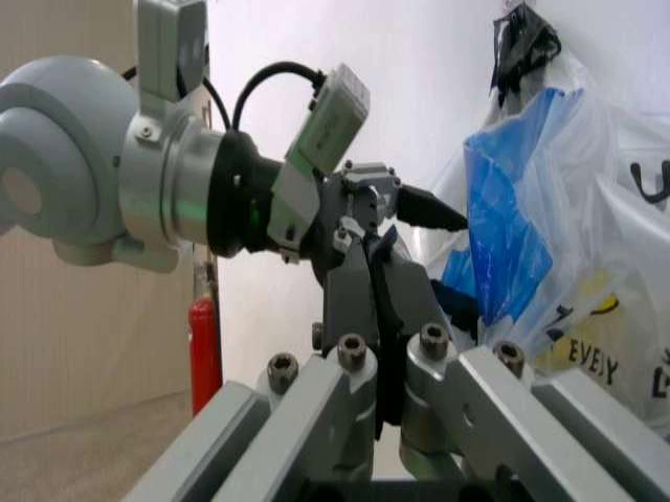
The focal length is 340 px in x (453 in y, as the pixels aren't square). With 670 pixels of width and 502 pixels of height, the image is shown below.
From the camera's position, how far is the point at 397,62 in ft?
1.676

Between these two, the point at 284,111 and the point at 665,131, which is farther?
the point at 284,111

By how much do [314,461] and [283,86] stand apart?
727 millimetres

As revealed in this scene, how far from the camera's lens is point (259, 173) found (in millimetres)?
237

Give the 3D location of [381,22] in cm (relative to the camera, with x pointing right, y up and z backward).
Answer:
(7.8, 27.5, -53.0)

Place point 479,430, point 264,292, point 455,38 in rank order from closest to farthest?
point 479,430, point 455,38, point 264,292

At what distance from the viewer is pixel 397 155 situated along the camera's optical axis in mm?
516

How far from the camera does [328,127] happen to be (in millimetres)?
206

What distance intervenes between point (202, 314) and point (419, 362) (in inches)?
35.45

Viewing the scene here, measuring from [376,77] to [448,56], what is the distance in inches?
4.89

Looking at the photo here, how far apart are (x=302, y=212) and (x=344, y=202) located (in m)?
0.038

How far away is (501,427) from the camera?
6.6 cm

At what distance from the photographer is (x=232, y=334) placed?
2.940 feet

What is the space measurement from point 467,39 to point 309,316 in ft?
1.442

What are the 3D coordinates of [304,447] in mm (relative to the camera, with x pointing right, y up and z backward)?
(-5, -27, -63)

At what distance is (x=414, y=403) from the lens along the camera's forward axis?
9.1cm

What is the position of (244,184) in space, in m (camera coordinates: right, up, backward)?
(-0.060, 0.036, -0.234)

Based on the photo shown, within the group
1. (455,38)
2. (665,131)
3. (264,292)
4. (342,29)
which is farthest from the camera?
(264,292)

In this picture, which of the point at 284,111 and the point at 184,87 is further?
the point at 284,111

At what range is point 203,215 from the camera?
0.766 ft

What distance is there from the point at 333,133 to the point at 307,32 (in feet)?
1.735

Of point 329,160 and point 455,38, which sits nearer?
point 329,160

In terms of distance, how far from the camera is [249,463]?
0.059 meters
